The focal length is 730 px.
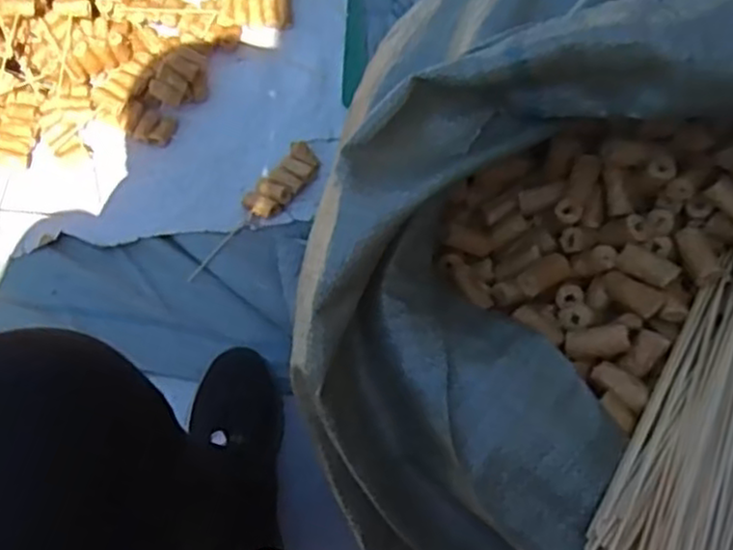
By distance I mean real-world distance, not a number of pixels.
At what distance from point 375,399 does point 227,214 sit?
1.340ft

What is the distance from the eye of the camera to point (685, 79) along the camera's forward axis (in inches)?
17.14

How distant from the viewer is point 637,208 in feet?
1.87

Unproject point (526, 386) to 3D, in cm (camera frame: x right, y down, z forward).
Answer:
(9.9, 7.1, 47.2)

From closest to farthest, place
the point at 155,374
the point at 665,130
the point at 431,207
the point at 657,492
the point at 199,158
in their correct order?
1. the point at 657,492
2. the point at 431,207
3. the point at 665,130
4. the point at 155,374
5. the point at 199,158

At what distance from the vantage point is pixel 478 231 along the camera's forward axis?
23.96 inches

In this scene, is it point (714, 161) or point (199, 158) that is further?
point (199, 158)

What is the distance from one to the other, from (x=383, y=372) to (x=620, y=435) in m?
0.16

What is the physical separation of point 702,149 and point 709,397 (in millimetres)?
185

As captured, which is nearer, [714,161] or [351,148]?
[351,148]

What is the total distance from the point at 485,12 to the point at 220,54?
0.48 m

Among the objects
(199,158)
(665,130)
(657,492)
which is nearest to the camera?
(657,492)

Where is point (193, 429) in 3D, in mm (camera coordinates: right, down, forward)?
(-181, 161, 737)

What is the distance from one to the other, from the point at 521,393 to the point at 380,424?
0.10m

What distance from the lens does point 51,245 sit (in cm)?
83.5

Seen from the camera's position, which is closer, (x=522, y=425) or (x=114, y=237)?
(x=522, y=425)

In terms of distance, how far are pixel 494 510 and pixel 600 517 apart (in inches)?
2.42

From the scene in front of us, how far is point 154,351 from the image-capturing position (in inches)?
31.31

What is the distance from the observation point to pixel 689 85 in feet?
1.45

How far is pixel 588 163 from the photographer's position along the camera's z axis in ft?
1.90

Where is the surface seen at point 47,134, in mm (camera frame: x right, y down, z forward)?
(-399, -174, 877)

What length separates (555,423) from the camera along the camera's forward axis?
0.46 meters

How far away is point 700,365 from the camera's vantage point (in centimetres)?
49.4
